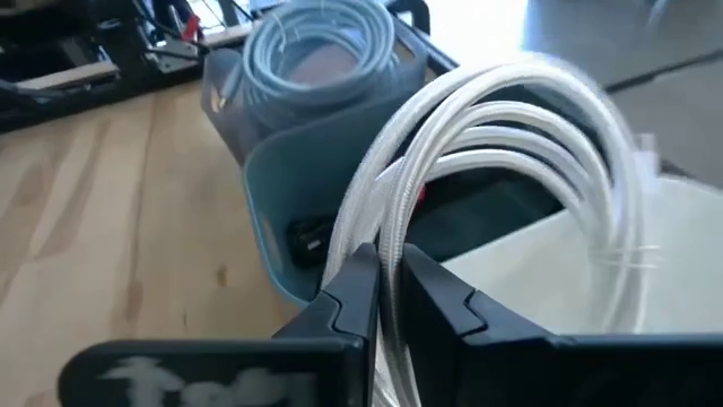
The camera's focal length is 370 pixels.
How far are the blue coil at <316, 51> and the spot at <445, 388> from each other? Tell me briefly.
Best guess: 0.355 m.
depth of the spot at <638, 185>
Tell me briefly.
The spot at <638, 185> sits about 0.137 m away.
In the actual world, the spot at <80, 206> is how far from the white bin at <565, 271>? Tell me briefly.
Straight line: 0.418 m.
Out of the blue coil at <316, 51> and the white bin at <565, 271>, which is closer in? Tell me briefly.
That's the white bin.
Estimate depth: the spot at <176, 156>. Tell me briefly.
Approximately 0.400 m.
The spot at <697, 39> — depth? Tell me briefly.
1.994 m from the camera.
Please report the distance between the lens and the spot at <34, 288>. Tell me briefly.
Approximately 0.294 m.
